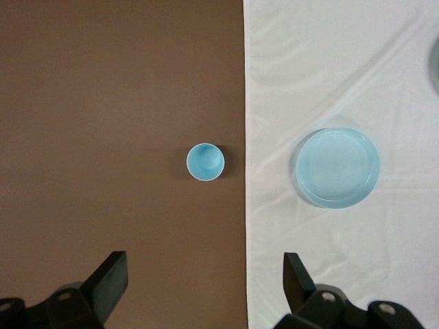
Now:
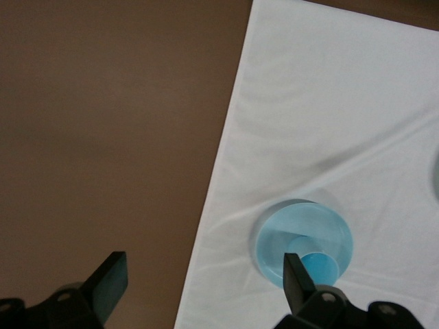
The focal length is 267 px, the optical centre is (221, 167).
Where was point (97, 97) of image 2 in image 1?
[139, 91]
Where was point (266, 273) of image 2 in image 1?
[312, 199]
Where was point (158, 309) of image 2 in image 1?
[229, 256]
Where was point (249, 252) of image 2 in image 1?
[292, 185]
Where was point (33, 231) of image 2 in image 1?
[113, 214]
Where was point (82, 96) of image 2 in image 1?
[128, 93]
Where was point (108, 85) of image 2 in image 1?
[146, 79]
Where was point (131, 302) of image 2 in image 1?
[205, 256]
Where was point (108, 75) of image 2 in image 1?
[144, 72]
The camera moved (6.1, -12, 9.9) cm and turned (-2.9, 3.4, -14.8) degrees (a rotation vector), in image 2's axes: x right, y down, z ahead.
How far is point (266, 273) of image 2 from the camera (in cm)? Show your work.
In image 1: (312, 199)
Lens distortion: small
With the camera's turn undone = (312, 199) rotated by (2.9, -3.4, 14.8) degrees = (285, 205)
Parallax in y = 205 - 273 = -68 px
Pixels from centre = 205 - 167 = 38 px
Depth = (focal length * move down - pixels from centre * move ahead) / parallax = (267 * (-12) - 38 * 9.9) / (-68) = (-3204 - 376.2) / (-68) = -3580.2 / (-68) = 52.6 cm
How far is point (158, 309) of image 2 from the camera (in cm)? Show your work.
In image 1: (229, 256)
Lens distortion: small
With the camera's turn undone = (229, 256) rotated by (2.9, -3.4, 14.8) degrees = (192, 239)
Parallax in y = 239 - 309 = -70 px
Pixels from centre = 239 - 167 = 72 px
Depth = (focal length * move down - pixels from centre * move ahead) / parallax = (267 * (-12) - 72 * 9.9) / (-70) = (-3204 - 712.8) / (-70) = -3916.8 / (-70) = 56.0 cm
